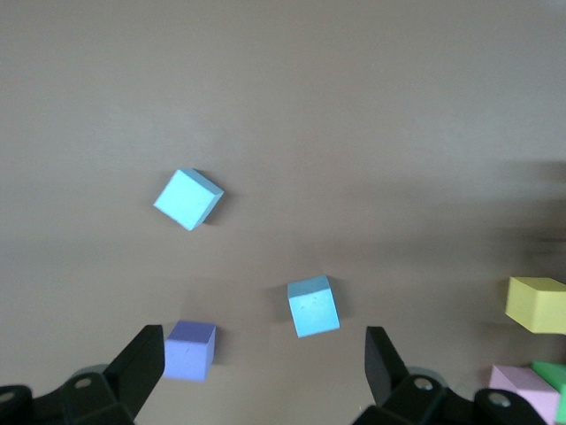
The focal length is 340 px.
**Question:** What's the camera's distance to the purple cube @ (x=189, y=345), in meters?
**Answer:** I'd say 0.487 meters.

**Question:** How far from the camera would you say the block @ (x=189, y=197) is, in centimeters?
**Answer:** The depth is 45.1 centimeters.

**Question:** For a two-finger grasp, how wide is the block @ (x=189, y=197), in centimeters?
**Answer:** I'd estimate 6.5 centimeters.

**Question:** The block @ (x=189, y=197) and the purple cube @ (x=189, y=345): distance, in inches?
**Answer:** Straight line: 8.4 inches.

